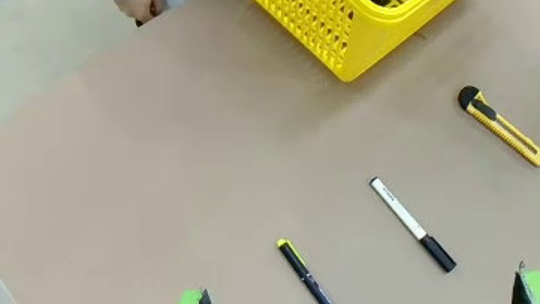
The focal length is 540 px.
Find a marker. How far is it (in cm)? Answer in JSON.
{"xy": [425, 240], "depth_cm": 59.3}
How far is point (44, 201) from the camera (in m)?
0.54
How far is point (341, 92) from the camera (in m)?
0.67
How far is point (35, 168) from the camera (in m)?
0.56
